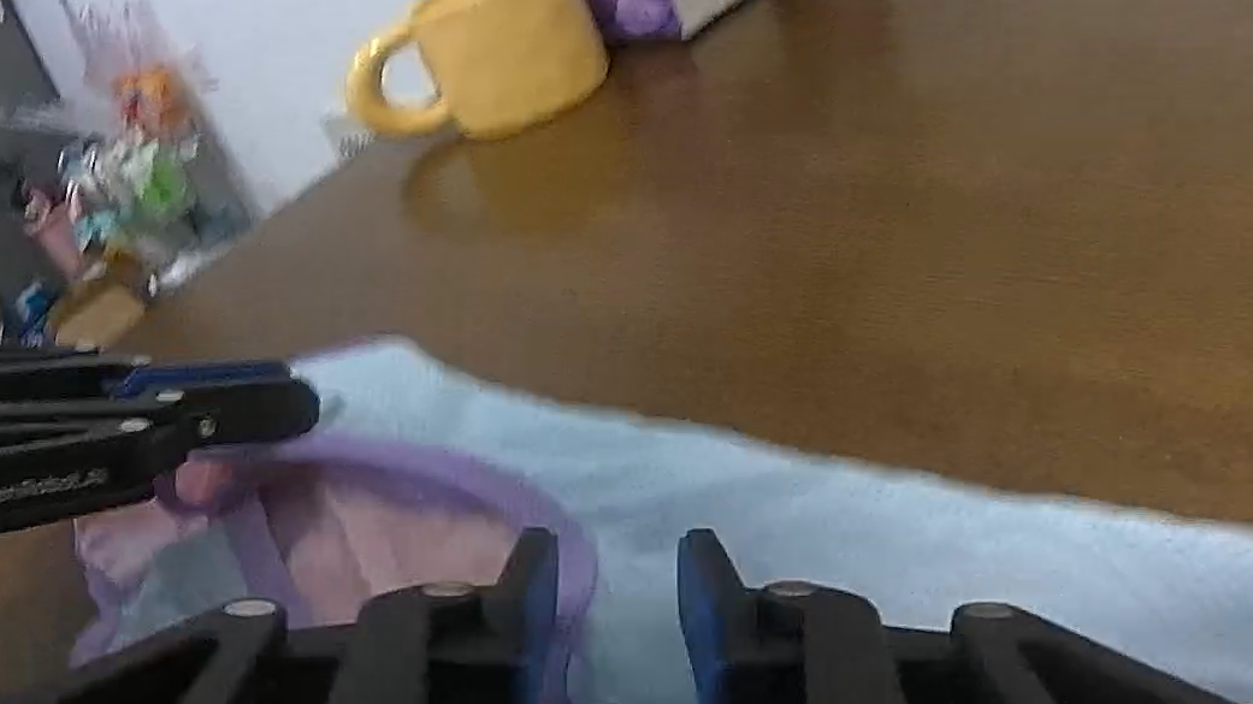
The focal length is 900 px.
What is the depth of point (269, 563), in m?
0.234
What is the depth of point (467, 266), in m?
0.361
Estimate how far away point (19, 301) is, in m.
2.280
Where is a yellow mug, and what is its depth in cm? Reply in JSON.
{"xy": [507, 41], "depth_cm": 45.3}
